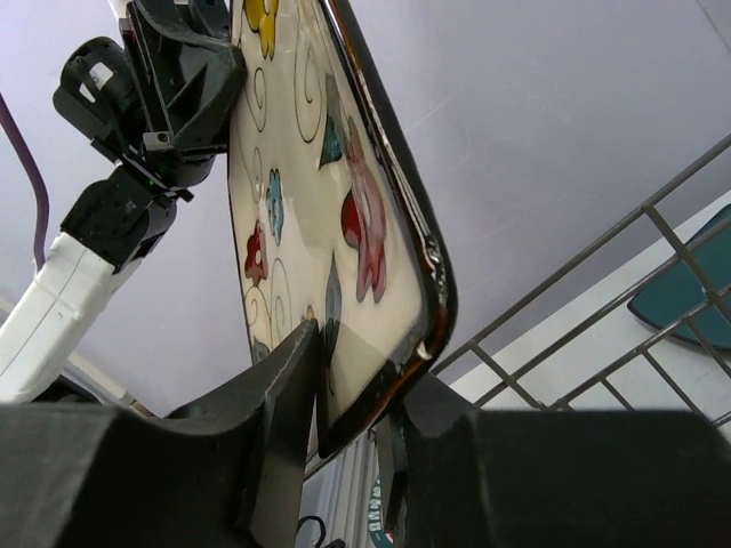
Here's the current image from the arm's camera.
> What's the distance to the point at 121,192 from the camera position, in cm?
~35.7 centimetres
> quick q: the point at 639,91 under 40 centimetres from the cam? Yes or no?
no
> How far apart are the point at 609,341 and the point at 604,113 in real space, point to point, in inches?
~11.8 inches
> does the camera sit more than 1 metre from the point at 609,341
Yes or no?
no
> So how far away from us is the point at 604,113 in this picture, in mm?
~581 millimetres
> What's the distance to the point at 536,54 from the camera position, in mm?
~562 millimetres
